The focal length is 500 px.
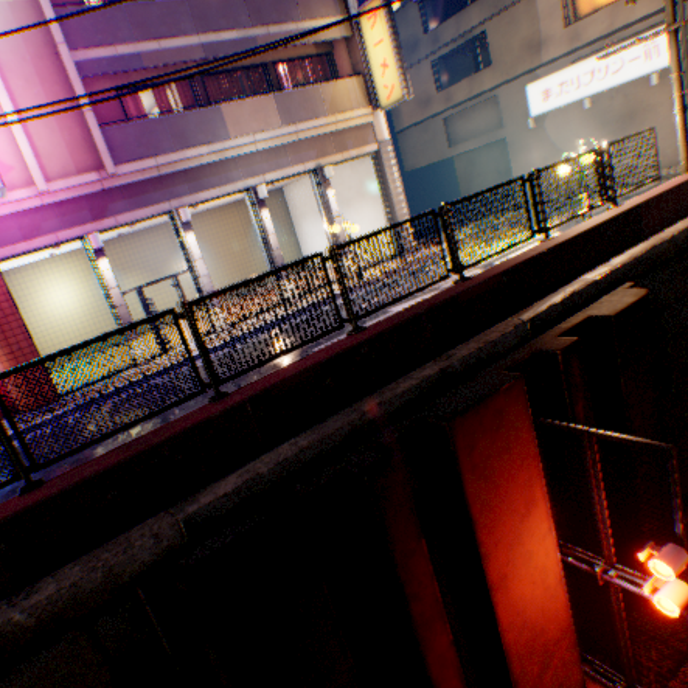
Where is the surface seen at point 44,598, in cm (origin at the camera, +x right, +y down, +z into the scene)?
(-287, 244, 440)

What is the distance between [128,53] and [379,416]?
45.7 ft

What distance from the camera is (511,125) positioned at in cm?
2659

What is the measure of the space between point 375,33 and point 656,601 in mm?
18185

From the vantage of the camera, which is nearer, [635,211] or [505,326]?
[505,326]

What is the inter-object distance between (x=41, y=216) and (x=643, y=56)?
75.1ft

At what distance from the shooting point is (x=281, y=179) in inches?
703

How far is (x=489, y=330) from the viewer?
8.24 metres

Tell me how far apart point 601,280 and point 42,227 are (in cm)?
1381

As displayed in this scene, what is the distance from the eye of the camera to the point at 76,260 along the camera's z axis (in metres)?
20.4

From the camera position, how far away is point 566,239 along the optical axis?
9350 millimetres

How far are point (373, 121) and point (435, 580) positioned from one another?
17332mm

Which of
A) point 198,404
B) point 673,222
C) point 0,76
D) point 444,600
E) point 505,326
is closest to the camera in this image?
point 444,600

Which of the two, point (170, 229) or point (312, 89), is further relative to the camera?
point (170, 229)

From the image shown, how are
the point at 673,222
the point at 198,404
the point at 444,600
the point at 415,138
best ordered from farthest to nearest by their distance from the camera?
the point at 415,138 > the point at 673,222 > the point at 198,404 > the point at 444,600

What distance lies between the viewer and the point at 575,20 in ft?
76.3

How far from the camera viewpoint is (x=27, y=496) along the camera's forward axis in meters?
4.84

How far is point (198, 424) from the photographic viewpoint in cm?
558

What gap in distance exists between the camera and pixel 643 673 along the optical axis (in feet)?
29.1

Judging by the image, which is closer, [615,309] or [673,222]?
[615,309]

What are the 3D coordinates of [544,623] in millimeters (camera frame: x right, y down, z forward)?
(3070, 4363, 7949)

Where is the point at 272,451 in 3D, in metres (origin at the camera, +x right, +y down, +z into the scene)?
(-0.92, 1.35, 6.12)

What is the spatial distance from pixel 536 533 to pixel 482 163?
1207 inches
